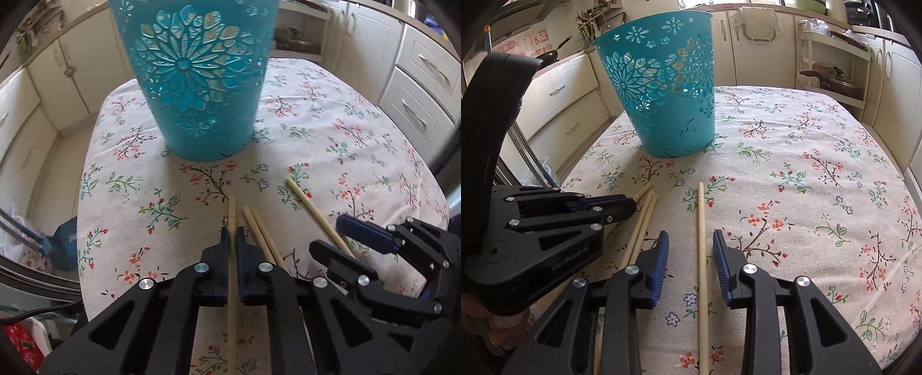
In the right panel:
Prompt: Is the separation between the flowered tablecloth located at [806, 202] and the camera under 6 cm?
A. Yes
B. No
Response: B. No

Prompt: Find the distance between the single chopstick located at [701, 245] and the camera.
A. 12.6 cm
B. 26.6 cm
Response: A. 12.6 cm

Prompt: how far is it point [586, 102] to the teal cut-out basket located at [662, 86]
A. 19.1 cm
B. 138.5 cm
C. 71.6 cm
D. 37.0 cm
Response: B. 138.5 cm

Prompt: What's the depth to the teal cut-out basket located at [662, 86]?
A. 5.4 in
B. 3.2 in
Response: A. 5.4 in

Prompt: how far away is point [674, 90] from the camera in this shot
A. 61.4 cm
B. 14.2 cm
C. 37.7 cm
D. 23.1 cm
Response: B. 14.2 cm

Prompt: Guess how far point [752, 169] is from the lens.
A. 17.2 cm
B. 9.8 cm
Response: A. 17.2 cm

